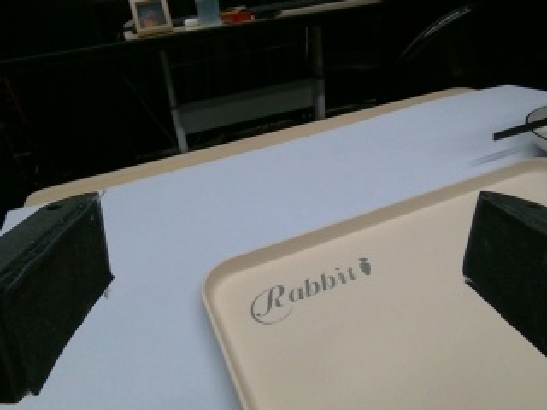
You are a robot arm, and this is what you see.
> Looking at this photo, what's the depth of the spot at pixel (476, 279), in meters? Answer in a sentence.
Along the camera's viewing axis, the spot at pixel (476, 279) is 0.095 m out.
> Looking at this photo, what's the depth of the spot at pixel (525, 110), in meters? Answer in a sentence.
Along the camera's viewing axis, the spot at pixel (525, 110) is 0.558 m out.
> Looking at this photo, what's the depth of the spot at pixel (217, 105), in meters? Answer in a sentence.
Along the camera's viewing axis, the spot at pixel (217, 105) is 1.754 m out.
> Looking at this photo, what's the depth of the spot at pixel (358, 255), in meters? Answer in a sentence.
Along the camera's viewing axis, the spot at pixel (358, 255) is 0.304 m out.
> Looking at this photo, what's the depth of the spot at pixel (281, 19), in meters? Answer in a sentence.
Along the camera's viewing axis, the spot at pixel (281, 19) is 1.322 m out.
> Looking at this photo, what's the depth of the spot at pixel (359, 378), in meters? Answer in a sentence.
Along the camera's viewing axis, the spot at pixel (359, 378) is 0.213 m out.
